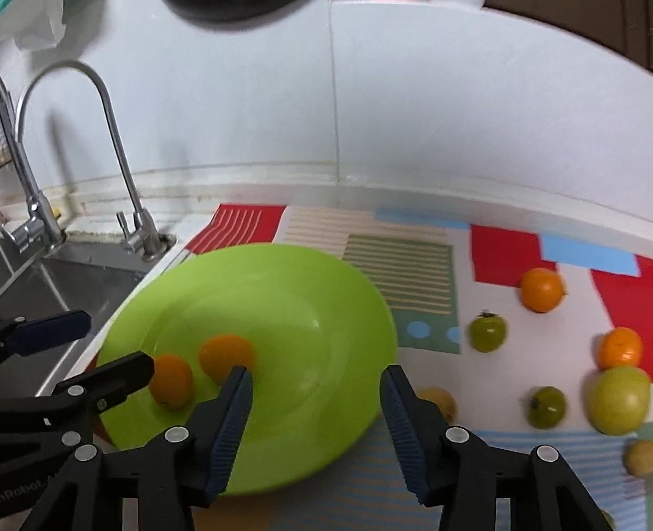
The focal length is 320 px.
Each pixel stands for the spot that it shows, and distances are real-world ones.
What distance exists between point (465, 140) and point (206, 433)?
336 millimetres

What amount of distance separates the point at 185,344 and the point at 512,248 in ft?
1.05

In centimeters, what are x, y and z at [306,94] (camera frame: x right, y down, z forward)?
(-2.0, -18.2, 30.8)

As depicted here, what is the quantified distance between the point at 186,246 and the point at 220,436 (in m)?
0.28

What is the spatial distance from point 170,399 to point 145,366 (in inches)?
2.08

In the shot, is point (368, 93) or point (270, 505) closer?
point (270, 505)

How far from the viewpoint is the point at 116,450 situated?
152 mm

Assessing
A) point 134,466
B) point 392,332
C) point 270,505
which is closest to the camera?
point 134,466

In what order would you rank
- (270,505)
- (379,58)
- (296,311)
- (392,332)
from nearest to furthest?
(270,505)
(392,332)
(296,311)
(379,58)

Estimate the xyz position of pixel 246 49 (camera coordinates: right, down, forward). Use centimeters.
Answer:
(-8.4, -23.6, 28.5)

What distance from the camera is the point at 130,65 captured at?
30.9 centimetres

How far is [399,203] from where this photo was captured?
34.5 centimetres

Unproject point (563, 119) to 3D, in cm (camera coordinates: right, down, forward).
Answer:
(24.9, -15.7, 24.7)

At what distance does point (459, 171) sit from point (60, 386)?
14.63 inches

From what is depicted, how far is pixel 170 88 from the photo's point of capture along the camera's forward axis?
326 millimetres

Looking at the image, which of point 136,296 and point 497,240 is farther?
point 497,240

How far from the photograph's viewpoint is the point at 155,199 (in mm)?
419

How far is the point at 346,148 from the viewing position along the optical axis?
0.34 meters

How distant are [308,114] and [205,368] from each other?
0.27m

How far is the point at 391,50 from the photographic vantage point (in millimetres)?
260

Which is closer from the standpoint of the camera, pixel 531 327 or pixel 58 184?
pixel 531 327

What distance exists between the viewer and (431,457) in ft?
0.22

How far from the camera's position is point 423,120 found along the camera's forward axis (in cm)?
29.8
